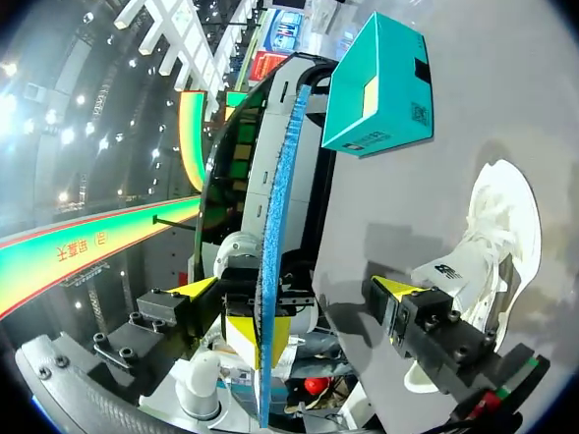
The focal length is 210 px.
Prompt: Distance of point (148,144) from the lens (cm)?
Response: about 495.0 centimetres

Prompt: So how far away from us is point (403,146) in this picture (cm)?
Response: about 42.6 centimetres

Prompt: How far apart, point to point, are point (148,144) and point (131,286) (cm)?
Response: about 439.5 centimetres

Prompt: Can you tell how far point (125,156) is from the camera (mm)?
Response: about 4234 millimetres

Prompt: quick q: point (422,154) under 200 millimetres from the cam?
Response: no

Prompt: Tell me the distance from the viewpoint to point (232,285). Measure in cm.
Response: about 20.3 centimetres

